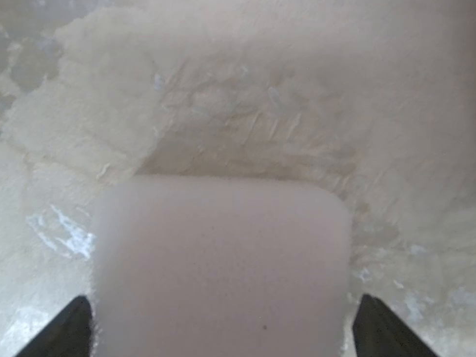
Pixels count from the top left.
**Question:** The sponge at (220,270) — how much sideways and how much up or down to line up (centimeters)?
**Answer:** left: 0.2 centimetres; up: 1.7 centimetres

